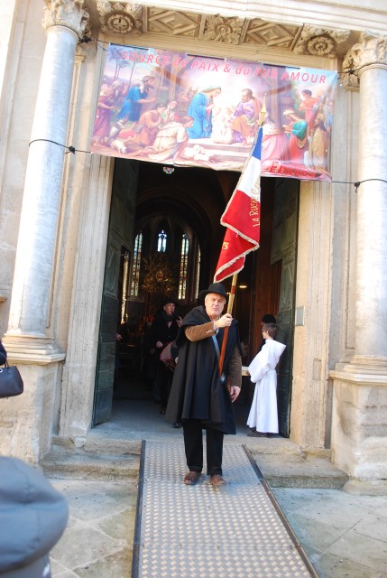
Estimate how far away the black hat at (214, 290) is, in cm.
413.0
